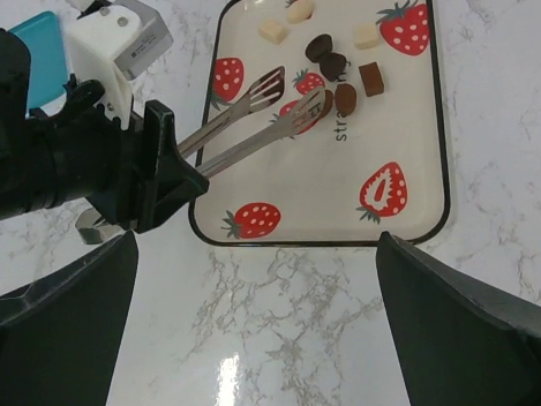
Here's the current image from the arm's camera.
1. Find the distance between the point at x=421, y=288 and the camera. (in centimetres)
Measured from the camera, the point at x=421, y=288 is 10.9 centimeters away.
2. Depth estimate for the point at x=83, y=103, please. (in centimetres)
Looking through the camera, the point at x=83, y=103 is about 28.4 centimeters away.
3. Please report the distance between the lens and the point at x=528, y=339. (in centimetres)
The distance between the lens and the point at x=528, y=339 is 6.7 centimeters.
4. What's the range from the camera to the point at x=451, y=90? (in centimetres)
The point at x=451, y=90 is at a depth of 48.1 centimeters.
